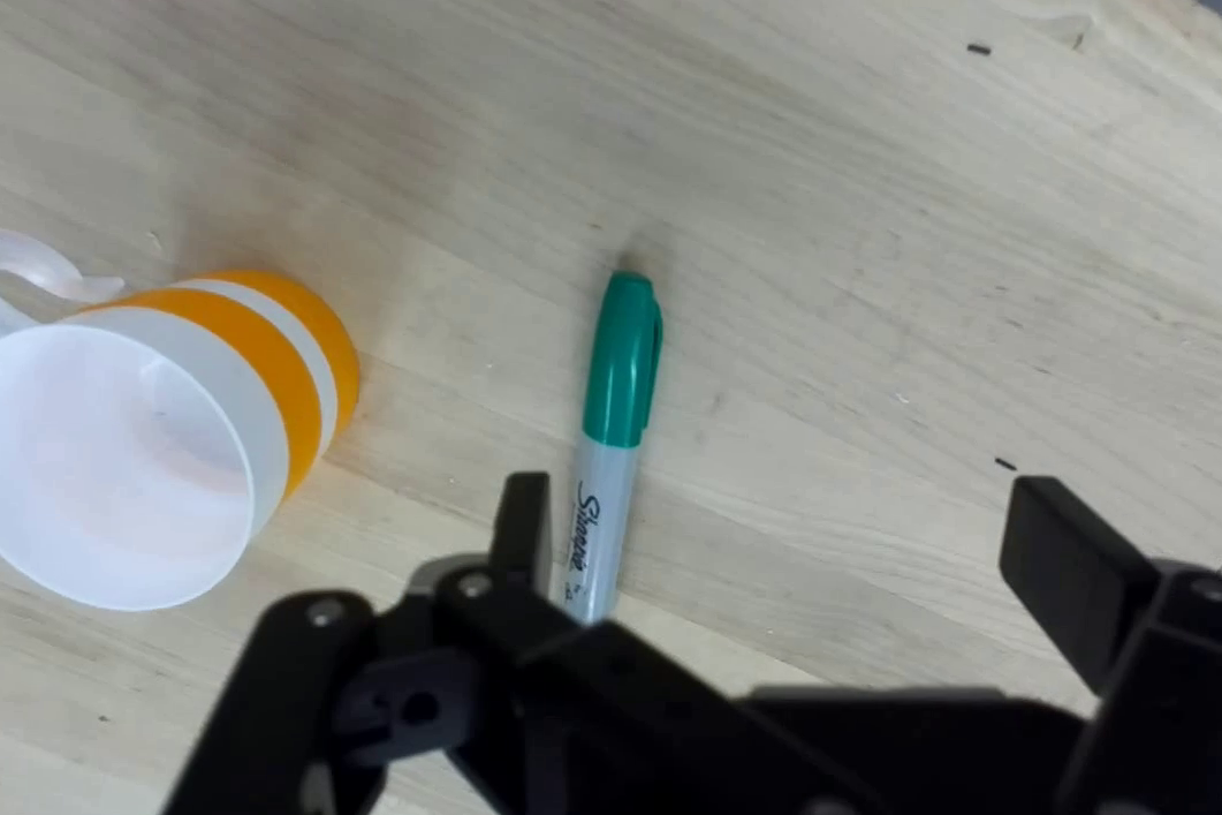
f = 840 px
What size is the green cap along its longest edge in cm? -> Best guess, 5.3 cm.
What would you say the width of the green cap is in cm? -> Around 2.0 cm, I'd say.
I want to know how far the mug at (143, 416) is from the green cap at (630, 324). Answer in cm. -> Just about 15.3 cm.
